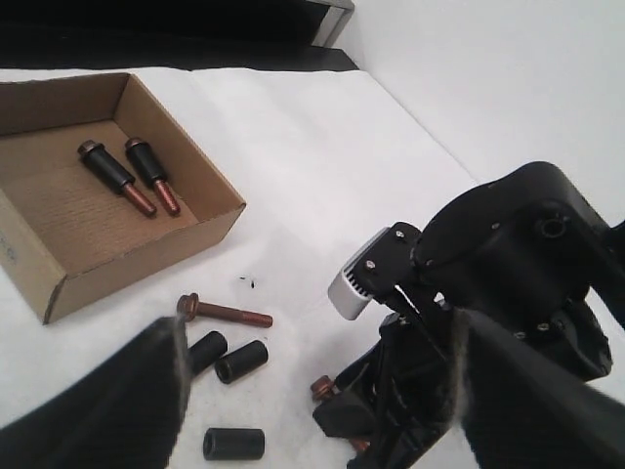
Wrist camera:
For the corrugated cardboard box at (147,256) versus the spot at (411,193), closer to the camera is the corrugated cardboard box at (147,256).
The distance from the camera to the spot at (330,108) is 65.2 centimeters.
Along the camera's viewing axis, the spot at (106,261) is 27.3 centimeters out.
